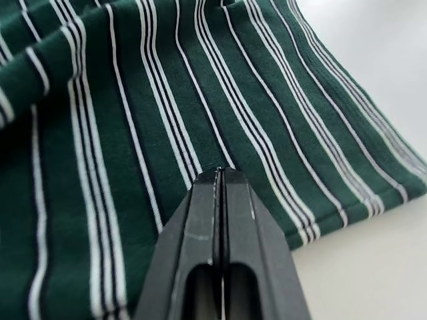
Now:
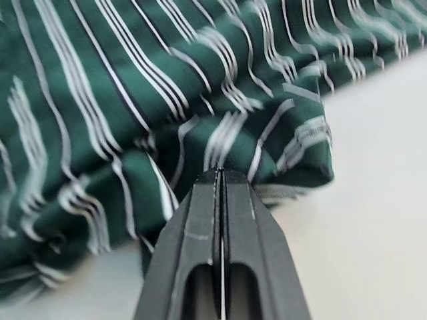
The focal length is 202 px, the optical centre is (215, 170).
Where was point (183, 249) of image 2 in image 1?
on the gripper
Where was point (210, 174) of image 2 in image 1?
on the gripper
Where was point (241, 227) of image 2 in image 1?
on the gripper
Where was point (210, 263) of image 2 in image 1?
on the gripper
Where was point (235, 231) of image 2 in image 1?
on the gripper
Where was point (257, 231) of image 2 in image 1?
on the gripper
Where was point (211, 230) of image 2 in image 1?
on the gripper
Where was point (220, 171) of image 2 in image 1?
on the gripper
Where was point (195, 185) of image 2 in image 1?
on the gripper
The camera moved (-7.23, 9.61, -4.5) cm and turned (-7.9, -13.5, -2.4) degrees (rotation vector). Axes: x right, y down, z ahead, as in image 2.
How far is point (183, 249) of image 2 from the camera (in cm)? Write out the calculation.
In image 1: it moves with the camera, so can't triangulate
Estimated depth ~ 5.6 cm
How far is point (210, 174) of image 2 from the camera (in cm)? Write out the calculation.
In image 1: it moves with the camera, so can't triangulate
Estimated depth ~ 8.2 cm
